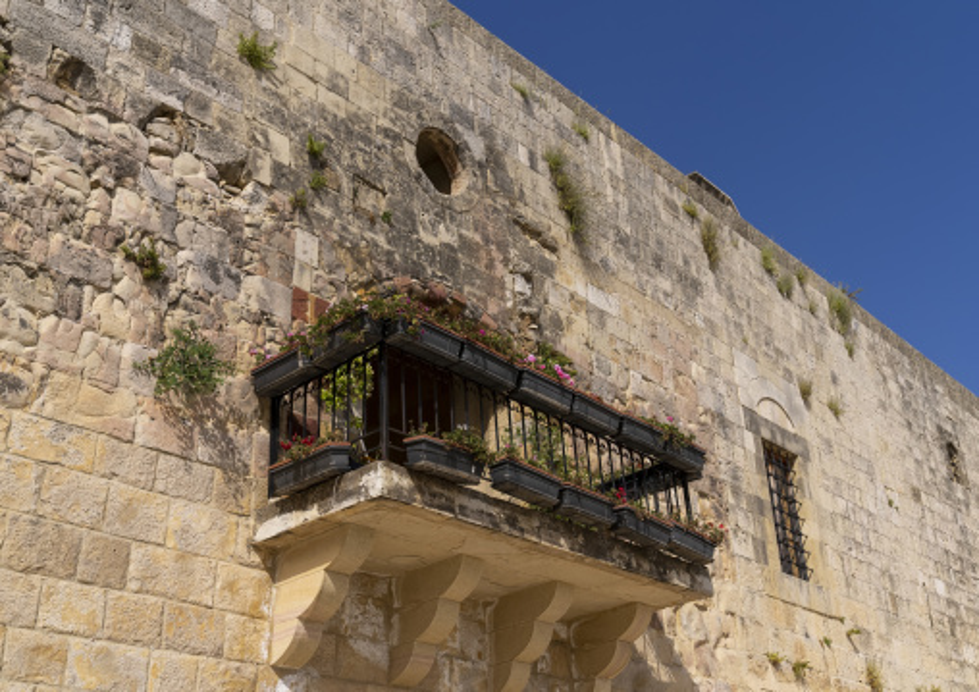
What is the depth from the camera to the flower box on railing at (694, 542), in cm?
763.3
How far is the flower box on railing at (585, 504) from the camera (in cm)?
673.4
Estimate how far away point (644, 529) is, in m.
7.152
